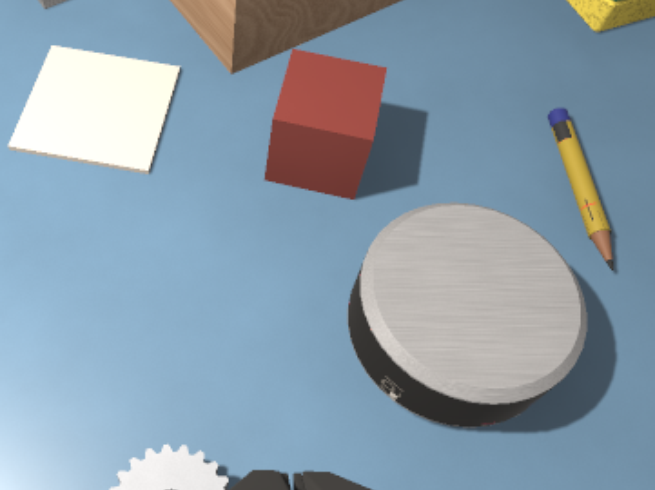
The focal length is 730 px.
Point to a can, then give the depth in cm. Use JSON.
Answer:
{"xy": [465, 314], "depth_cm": 27.8}

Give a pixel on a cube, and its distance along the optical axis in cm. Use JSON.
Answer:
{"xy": [323, 124], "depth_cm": 30.7}

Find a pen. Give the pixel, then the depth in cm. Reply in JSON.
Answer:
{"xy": [581, 182], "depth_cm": 35.5}

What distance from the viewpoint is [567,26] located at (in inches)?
16.68

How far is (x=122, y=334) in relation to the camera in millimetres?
288

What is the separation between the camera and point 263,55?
14.79 inches

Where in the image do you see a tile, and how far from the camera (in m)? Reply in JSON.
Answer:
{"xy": [97, 109], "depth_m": 0.343}

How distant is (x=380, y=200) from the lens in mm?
343

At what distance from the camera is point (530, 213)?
352mm

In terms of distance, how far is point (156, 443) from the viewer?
0.878ft
